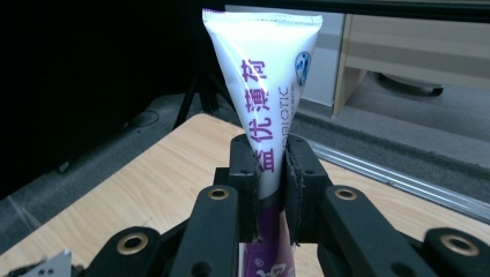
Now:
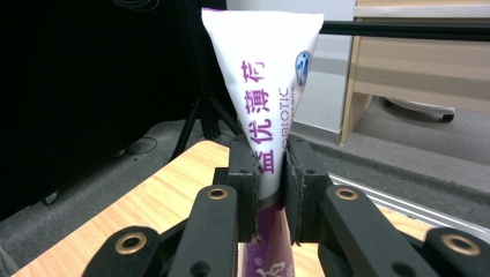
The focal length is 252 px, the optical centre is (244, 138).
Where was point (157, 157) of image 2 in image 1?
[159, 129]
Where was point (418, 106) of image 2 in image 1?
[410, 80]
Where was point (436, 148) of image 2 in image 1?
[421, 120]
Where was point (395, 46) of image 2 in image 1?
[386, 22]
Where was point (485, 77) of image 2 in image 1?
[467, 53]
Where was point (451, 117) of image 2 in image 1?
[440, 90]
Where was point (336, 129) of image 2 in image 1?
[329, 103]
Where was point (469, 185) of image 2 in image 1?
[446, 154]
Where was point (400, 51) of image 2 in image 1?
[390, 26]
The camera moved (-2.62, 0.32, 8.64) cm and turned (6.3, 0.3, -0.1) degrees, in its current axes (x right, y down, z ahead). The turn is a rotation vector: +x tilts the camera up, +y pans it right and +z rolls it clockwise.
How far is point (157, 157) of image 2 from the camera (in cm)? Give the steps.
In image 1: (159, 129)
Lens distortion: small
Without the rotation = (159, 129) rotated by (-6.3, -0.3, 0.1) degrees = (157, 157)
Disparity in x = 157 − 157 = 0 px, too small to triangulate
Depth ≈ 159.1 cm
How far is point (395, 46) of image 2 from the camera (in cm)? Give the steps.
In image 1: (386, 22)
Lens distortion: small
Without the rotation = (386, 22) rotated by (-6.3, -0.3, 0.1) degrees = (378, 55)
Disparity in x = 378 − 395 = -17 px
Pixels from centre = 378 − 244 = 134 px
Depth = (focal length × move right − pixels from centre × move ahead) ÷ disparity = (252 × (-2.62) − 134 × 8.64) ÷ (-17) = (-660.24 − 1157.76) ÷ (-17) = -1818 ÷ (-17) = 106.9 cm
